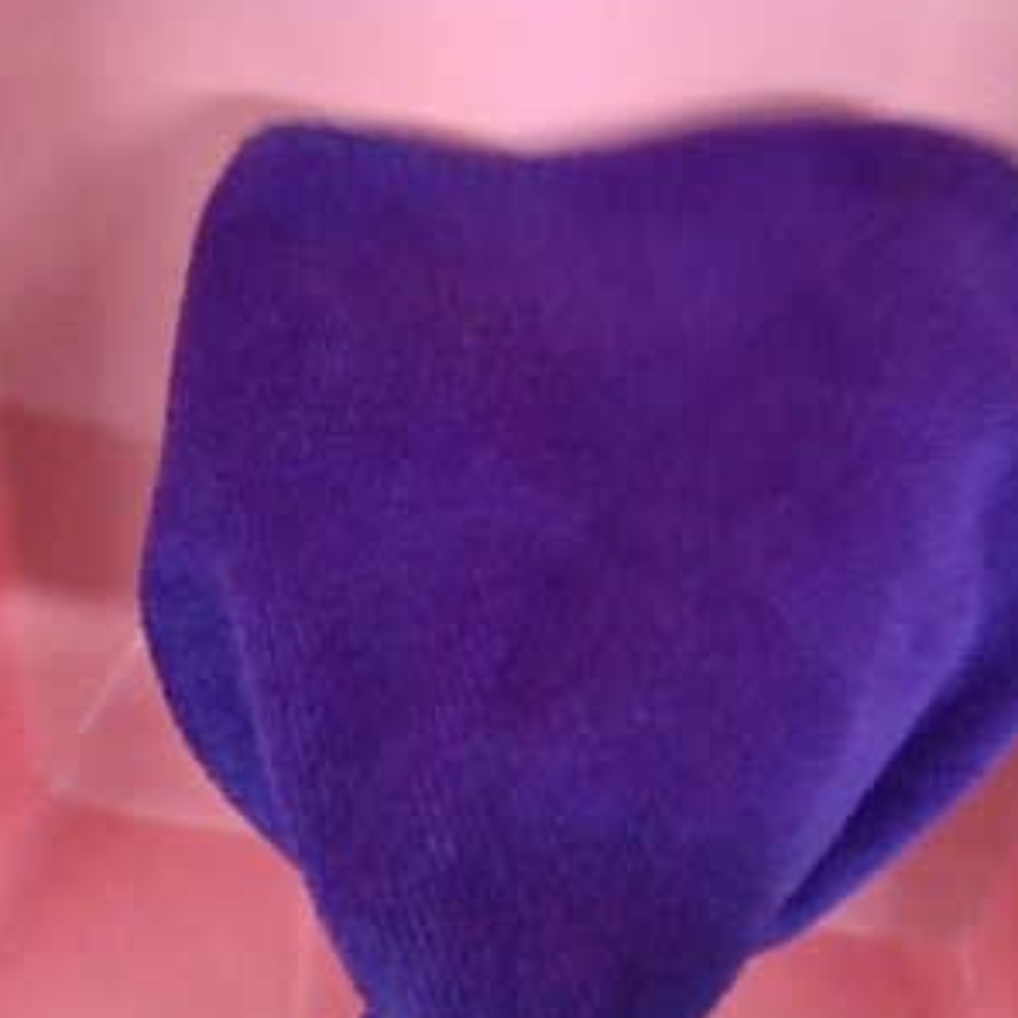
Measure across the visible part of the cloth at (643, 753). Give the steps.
True size ≈ 11.0 cm
Endpoints: (203, 762), (998, 747)
Size in the image = √((998 - 203)² + (762 - 747)²) = 795 px
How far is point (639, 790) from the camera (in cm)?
14.2
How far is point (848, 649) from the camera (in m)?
0.158
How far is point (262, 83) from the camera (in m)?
0.202
